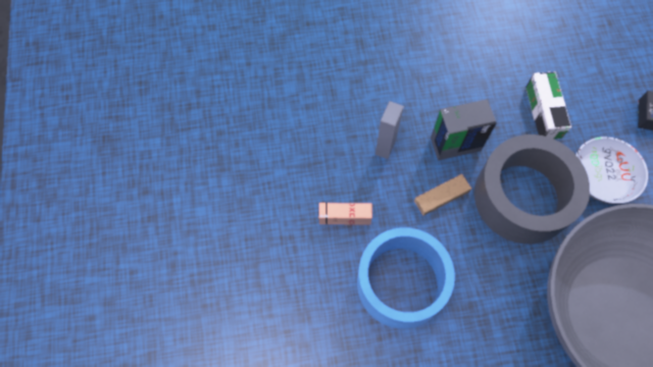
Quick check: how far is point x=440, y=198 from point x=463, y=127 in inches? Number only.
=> 3.2
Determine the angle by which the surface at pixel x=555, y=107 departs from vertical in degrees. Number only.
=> 90
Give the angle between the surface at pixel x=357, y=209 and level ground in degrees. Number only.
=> 1
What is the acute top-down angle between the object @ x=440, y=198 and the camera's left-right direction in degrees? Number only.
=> 28
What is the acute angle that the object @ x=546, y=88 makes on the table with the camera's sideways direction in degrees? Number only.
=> 84
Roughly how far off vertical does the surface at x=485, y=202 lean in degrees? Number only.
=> 0
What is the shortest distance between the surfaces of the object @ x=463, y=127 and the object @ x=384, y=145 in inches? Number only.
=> 1.6
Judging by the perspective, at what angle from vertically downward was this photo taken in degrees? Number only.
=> 22
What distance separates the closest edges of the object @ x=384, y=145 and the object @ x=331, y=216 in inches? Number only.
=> 2.6
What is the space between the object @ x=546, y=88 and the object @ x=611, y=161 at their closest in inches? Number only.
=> 0.9
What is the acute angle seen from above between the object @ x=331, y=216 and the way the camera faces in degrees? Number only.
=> 88
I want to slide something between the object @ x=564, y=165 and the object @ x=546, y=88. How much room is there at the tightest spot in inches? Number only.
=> 0.8
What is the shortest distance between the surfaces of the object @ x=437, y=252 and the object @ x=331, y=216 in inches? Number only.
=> 1.0
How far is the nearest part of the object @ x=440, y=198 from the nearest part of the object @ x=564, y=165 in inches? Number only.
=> 0.2
